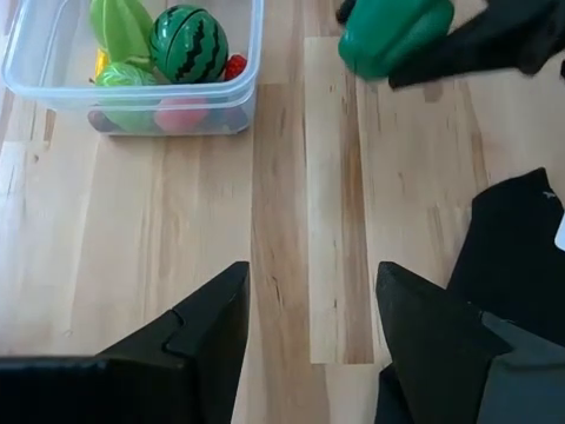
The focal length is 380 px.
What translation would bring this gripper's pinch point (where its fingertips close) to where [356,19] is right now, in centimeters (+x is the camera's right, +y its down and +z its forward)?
(2.3, -10.9, 6.6)

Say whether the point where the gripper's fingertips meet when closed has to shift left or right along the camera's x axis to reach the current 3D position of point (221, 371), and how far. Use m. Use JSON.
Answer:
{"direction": "left", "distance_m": 0.023}

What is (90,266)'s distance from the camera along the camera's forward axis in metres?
0.287

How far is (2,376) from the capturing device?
3.4 centimetres

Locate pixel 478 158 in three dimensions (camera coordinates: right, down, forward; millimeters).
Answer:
(157, -43, 302)

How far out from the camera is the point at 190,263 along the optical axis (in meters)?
0.288

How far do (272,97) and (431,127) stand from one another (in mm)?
136

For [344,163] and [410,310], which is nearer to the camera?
[410,310]

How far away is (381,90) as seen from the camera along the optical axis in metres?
0.327

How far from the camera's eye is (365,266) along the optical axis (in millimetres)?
281

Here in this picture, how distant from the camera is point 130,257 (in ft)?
0.949

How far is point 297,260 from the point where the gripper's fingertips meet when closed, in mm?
177

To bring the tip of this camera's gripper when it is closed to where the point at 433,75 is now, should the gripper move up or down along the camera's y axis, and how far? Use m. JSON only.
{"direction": "up", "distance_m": 0.084}

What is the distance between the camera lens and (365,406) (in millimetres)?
247

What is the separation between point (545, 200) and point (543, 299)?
2.98 inches

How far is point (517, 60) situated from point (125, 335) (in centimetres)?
28.7

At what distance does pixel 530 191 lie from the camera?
285 millimetres

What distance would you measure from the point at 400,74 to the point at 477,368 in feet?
0.488

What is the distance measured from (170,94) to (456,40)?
0.555 feet

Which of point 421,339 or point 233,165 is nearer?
point 421,339

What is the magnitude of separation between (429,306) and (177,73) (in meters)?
0.276

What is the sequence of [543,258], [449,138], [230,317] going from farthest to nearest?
[449,138], [543,258], [230,317]

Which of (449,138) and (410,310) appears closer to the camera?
(410,310)

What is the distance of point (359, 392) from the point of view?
0.250 m

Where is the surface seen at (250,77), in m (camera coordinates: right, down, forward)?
(-0.020, -0.085, 0.243)

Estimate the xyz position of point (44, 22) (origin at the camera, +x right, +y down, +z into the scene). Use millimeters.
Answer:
(-179, -142, 286)

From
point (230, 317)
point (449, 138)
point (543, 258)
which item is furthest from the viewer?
point (449, 138)
